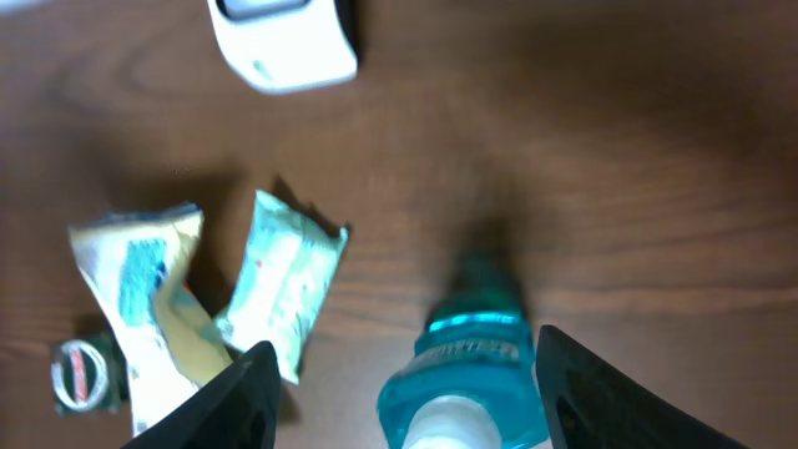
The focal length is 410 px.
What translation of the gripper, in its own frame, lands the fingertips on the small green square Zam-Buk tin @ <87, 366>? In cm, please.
left 25.9 cm, down 17.8 cm, forward 18.2 cm

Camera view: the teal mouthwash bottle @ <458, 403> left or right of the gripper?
right

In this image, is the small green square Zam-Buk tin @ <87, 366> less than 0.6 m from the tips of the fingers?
yes

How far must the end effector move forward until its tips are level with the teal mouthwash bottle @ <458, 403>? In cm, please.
around 2.9 cm

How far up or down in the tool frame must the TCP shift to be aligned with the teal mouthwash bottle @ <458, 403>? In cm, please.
down 4.4 cm

